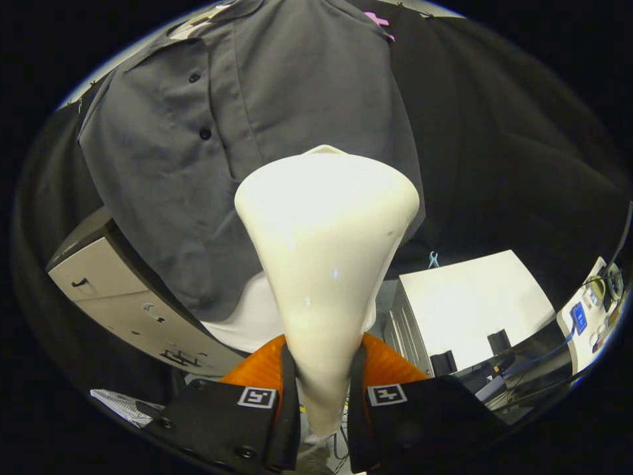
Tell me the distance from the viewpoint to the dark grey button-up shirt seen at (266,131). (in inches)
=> Depth: 7.8 in.
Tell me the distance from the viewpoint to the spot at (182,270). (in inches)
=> Depth: 10.8 in.
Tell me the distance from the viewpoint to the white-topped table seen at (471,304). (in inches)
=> Depth: 20.0 in.
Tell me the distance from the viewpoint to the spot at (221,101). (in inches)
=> Depth: 6.7 in.
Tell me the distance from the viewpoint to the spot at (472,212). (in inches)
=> Depth: 35.2 in.
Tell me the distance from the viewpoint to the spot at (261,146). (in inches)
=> Depth: 8.2 in.
